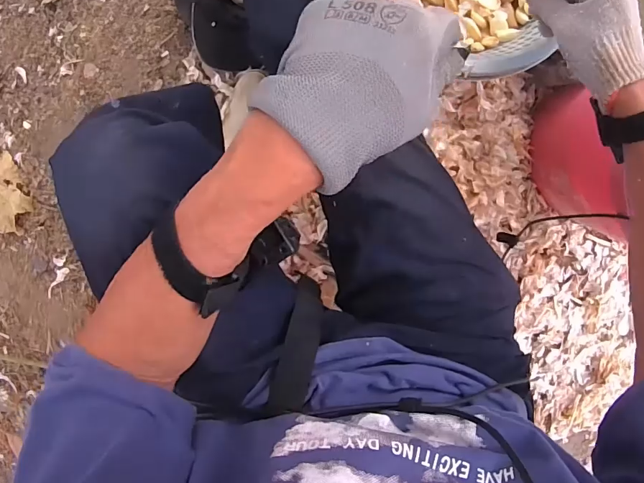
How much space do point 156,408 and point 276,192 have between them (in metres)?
0.164

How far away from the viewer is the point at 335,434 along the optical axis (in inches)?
10.98

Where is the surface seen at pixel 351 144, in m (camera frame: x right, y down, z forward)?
(0.014, -0.047, 0.214)

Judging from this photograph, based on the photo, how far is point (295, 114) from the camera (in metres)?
0.206

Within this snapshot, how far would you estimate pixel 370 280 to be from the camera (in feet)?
1.415

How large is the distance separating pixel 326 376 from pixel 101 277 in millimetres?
210

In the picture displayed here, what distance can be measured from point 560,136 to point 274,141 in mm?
600

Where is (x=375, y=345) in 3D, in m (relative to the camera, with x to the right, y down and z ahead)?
(0.051, 0.101, 0.420)

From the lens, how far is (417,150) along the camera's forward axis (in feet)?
1.341

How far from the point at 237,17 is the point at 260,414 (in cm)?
60.0

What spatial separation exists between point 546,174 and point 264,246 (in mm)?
596

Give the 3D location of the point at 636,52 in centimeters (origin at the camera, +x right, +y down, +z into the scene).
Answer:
(23.5, -13.3, 24.6)

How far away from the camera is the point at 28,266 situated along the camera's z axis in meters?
0.849

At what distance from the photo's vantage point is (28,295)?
2.838 feet

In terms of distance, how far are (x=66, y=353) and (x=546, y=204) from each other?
2.560 feet

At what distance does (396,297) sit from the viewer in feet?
1.415

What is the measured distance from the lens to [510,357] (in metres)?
0.437

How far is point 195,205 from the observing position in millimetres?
249
